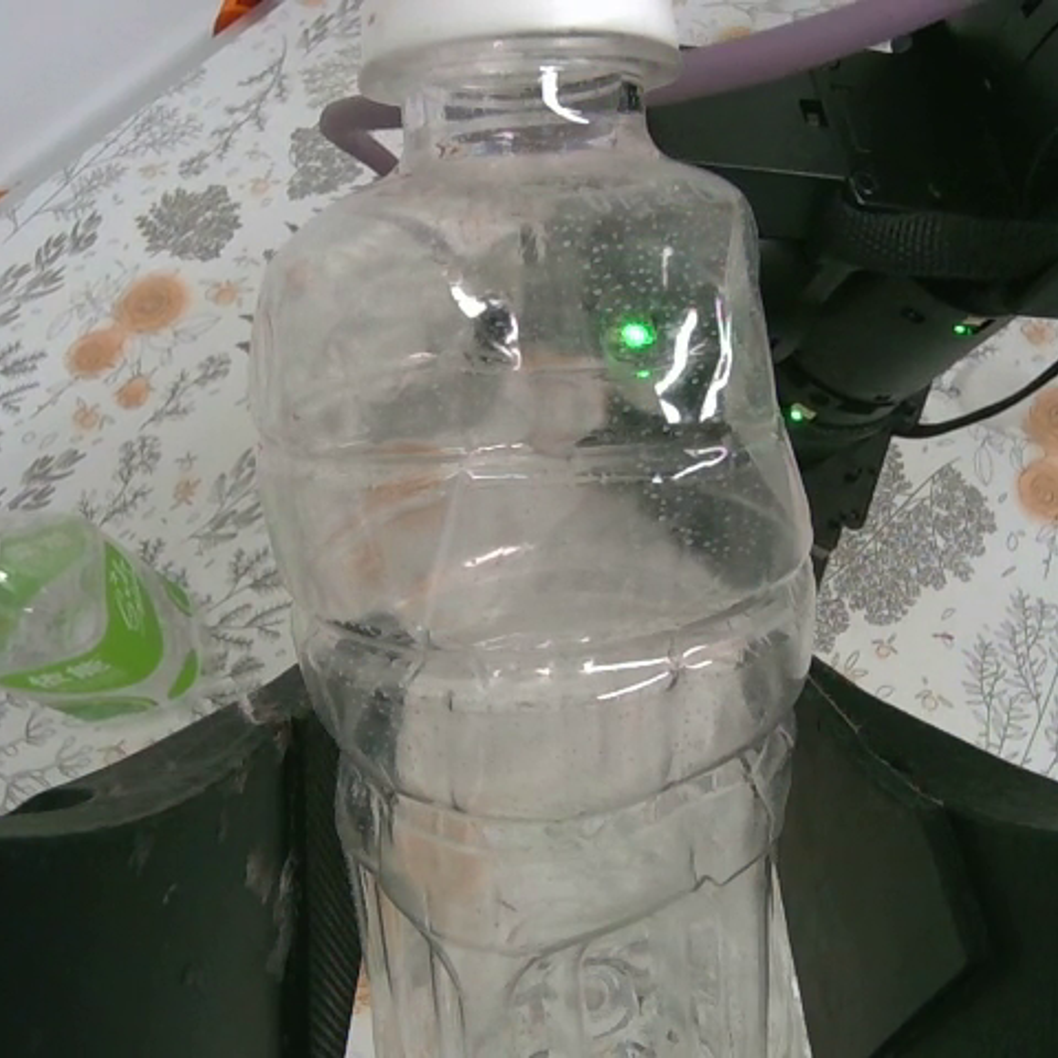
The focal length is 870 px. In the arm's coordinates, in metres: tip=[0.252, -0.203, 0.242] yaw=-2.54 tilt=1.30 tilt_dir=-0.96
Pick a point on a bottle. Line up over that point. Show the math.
Bottle: at (36, 607)
Going straight down, the gripper lands at: (572, 639)
Gap right in the picture ≈ -0.187 m
Gap up in the picture ≈ 0.051 m
Picture right, in the arm's axes = (cos(yaw), sin(yaw)) = (cos(-2.54), sin(-2.54)) = (-0.824, -0.566)
Picture up, in the arm's axes = (-sin(yaw), cos(yaw)) = (0.566, -0.824)
Move = gap right * picture right + gap up * picture up = -0.187 * (-0.824, -0.566) + 0.051 * (0.566, -0.824) = (0.183, 0.064) m
New position = tip + move = (0.252, -0.203) + (0.183, 0.064) = (0.435, -0.139) m
Length of the move = sqrt(0.183^2 + 0.064^2) = 0.194 m
Lined up already (within 0.02 m)? 0.194 >= 0.02, so no
